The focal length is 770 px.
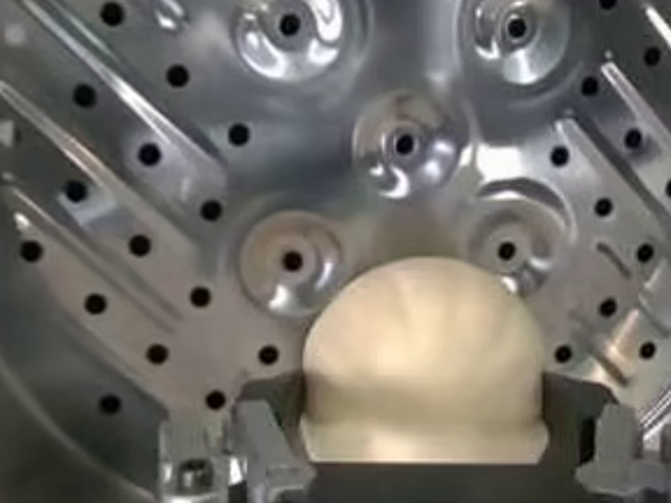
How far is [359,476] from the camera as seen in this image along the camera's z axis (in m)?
0.167

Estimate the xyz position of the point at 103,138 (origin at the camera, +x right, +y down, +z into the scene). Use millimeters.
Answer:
(-67, -33, 229)

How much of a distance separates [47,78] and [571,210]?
0.168 metres

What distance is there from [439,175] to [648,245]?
0.081 meters

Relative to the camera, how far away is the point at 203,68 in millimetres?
228

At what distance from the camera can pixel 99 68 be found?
22.4 centimetres

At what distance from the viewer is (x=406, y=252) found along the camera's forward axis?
25.1cm

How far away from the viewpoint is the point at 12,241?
0.229 m

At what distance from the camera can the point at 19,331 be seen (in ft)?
0.757

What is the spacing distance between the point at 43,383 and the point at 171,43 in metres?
0.106

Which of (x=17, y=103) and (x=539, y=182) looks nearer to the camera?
(x=17, y=103)

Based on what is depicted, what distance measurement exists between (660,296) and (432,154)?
99 millimetres

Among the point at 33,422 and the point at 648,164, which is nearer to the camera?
the point at 33,422

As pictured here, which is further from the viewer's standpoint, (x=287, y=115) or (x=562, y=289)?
(x=562, y=289)

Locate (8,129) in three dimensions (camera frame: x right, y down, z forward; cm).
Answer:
(-9.2, -3.5, 22.3)

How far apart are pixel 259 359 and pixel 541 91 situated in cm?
13.1

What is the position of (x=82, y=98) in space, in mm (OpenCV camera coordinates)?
(-73, -45, 228)

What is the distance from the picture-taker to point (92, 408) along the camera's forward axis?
0.251 meters

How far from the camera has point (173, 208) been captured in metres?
0.237

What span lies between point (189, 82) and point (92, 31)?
0.099 feet

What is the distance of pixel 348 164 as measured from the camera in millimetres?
242
